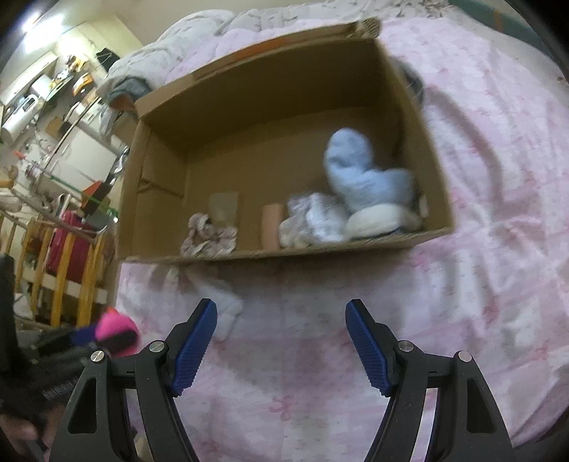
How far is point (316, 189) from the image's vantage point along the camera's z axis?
0.738 feet

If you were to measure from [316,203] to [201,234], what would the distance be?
14.1 cm

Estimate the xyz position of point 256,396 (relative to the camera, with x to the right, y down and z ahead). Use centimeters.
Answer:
(-2.5, 15.0, 15.9)

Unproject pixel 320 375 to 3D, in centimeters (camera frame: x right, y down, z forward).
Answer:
(3.1, 12.0, 15.4)

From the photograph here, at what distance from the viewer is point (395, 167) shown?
20.0 cm

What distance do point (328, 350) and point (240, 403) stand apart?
0.326 ft

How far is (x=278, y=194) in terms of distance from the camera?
0.778 feet

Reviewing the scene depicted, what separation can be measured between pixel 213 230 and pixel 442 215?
223mm

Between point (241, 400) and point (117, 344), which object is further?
point (241, 400)

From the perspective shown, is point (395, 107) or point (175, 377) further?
point (395, 107)

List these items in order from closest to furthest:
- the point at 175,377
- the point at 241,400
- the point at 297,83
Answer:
the point at 175,377 → the point at 241,400 → the point at 297,83

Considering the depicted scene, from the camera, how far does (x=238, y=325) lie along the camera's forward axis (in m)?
0.196

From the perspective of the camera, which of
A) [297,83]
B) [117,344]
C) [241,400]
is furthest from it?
[297,83]

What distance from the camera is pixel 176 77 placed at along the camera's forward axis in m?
0.445

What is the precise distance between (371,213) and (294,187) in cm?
10.8

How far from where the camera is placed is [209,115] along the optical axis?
233 mm

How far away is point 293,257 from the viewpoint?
20.1 centimetres

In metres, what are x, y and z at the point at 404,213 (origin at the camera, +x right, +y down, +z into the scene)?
(0.087, -0.014, 0.144)

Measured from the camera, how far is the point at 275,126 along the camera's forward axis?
0.259 m

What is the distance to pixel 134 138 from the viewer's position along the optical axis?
202 mm

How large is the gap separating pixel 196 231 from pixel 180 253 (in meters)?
0.037

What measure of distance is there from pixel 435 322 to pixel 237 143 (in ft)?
0.964

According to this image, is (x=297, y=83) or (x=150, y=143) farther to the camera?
(x=150, y=143)
